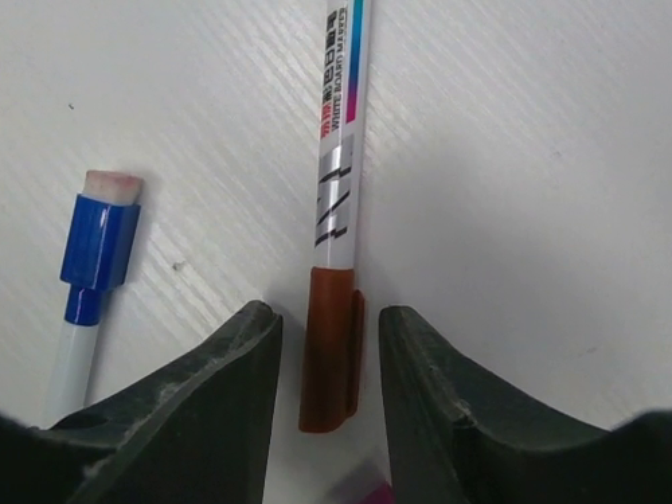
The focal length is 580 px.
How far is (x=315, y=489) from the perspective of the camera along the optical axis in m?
0.156

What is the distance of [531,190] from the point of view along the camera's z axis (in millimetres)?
143

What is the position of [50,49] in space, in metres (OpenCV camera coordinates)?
(-0.075, -0.053, 0.150)

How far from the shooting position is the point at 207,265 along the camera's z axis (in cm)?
15.2

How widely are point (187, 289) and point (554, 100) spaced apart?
0.105 m

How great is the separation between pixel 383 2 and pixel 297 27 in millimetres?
22

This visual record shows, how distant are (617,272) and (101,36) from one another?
0.473 ft

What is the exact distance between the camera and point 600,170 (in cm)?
14.1

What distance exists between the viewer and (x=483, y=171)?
0.471ft

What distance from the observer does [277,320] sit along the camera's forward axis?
141 millimetres

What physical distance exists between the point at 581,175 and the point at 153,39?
4.44 inches

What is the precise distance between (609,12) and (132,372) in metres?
0.152

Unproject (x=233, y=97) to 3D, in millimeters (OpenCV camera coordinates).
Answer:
(-26, -39, 147)

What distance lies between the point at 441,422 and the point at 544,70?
0.328 feet

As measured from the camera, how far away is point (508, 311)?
5.78 inches

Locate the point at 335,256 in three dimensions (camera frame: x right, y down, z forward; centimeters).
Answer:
(0.0, 0.1, 14.6)

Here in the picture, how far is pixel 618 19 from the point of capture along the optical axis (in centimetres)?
13.7

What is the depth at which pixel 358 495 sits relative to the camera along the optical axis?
15.5 cm
